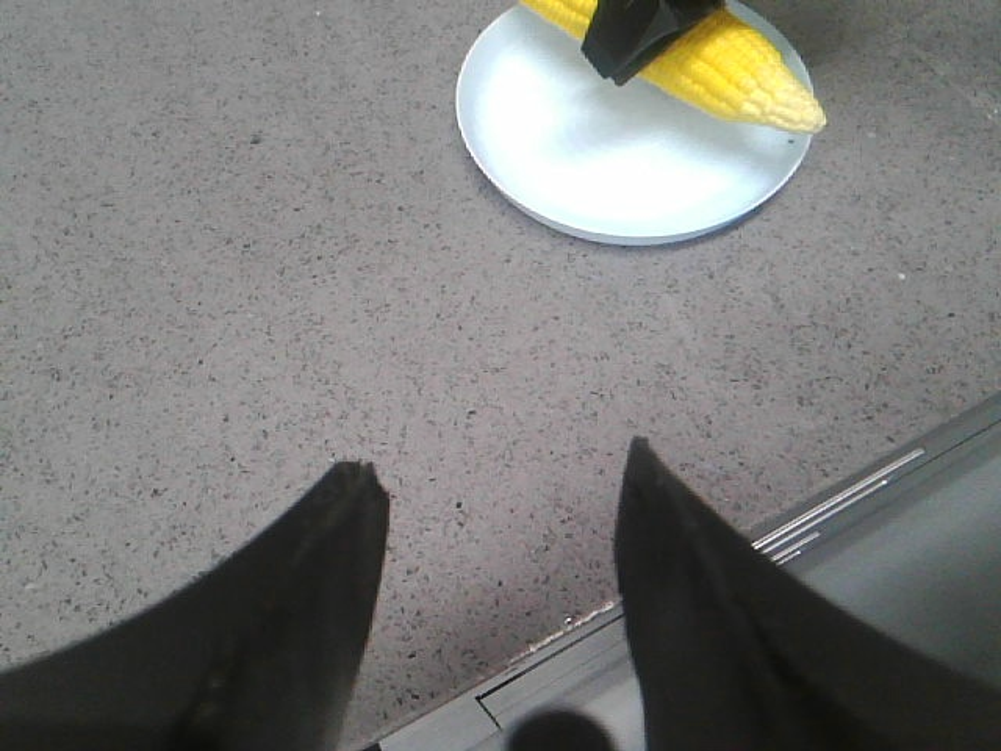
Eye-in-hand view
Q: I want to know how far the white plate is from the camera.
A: around 400 millimeters
